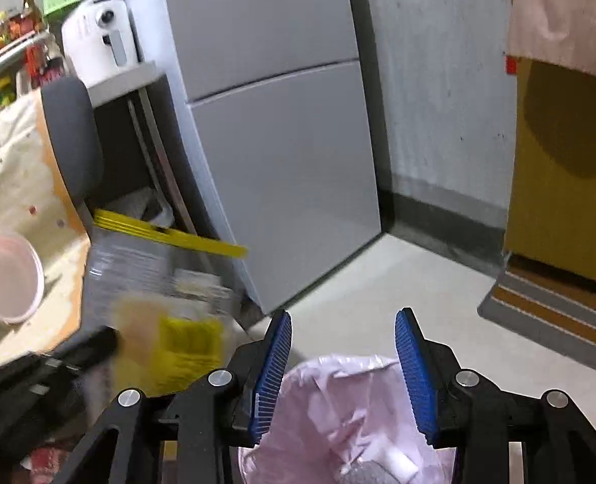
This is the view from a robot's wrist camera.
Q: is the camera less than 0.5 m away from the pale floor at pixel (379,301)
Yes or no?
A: no
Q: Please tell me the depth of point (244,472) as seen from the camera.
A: around 0.291 m
